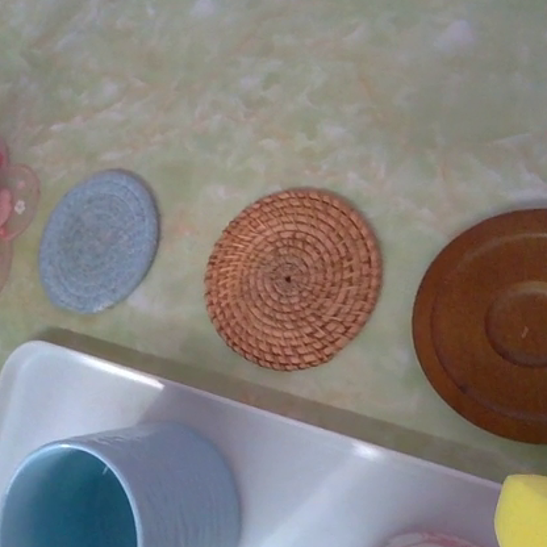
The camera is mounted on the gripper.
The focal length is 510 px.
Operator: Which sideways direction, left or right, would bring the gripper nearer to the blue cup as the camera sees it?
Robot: left
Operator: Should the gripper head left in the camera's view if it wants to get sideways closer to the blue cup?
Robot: yes
